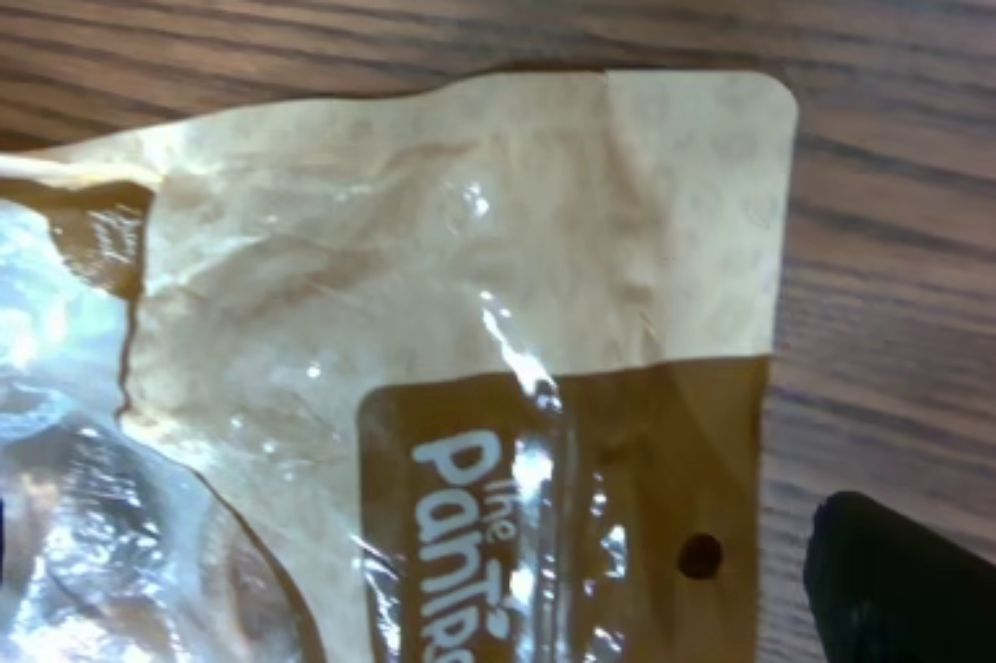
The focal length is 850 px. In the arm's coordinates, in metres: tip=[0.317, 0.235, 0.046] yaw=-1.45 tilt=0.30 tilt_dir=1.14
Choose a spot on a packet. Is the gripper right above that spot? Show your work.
Packet: pixel (425, 373)
Going straight down, the gripper lands at: (480, 364)
Error right in the image ≈ -0.009 m
Error up in the image ≈ -0.003 m
Image right, in the arm's axes = (cos(yaw), sin(yaw)) = (cos(-1.45), sin(-1.45)) = (0.121, -0.993)
Image up, in the arm's axes = (-sin(yaw), cos(yaw)) = (0.993, 0.121)
Move = error right * image right + error up * image up = -0.009 * (0.121, -0.993) + (-0.003) * (0.993, 0.121) = (-0.004, 0.009) m
Target = tip + move = (0.317, 0.235) + (-0.004, 0.009) = (0.313, 0.244) m
Distance to move = sqrt((-0.004)^2 + 0.009^2) = 0.010 m
Lined up (within 0.02 m)? 0.010 < 0.02, so yes
